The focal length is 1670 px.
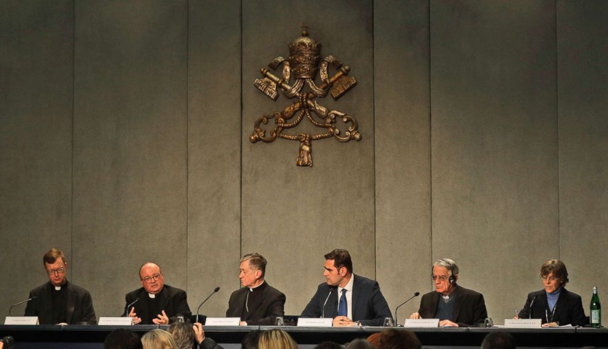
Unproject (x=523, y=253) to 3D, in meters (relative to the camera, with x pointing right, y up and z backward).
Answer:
(1.82, -0.66, -13.86)

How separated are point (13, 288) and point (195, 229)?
1.69 meters

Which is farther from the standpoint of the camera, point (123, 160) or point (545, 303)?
point (123, 160)

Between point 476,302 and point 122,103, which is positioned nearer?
point 476,302

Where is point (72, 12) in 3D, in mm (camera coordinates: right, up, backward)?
(-2081, 1458, -15008)

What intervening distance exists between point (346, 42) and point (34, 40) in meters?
2.85

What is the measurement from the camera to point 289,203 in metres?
14.5

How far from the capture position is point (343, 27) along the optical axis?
14.5m

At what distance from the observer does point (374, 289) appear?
11.7m

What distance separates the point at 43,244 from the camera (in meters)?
14.7

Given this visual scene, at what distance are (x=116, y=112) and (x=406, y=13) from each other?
2.73m

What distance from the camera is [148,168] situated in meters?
14.7

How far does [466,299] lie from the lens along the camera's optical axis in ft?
38.0

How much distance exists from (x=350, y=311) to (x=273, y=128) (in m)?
3.20

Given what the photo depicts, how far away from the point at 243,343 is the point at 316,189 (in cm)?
726

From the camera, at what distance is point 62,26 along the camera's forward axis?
15.0m

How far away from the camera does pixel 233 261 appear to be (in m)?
14.4

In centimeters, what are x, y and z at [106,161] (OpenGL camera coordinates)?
(-175, 12, -1480)

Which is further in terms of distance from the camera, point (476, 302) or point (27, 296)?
point (27, 296)

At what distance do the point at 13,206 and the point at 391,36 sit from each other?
3673 mm

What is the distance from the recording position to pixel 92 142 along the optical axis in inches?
584
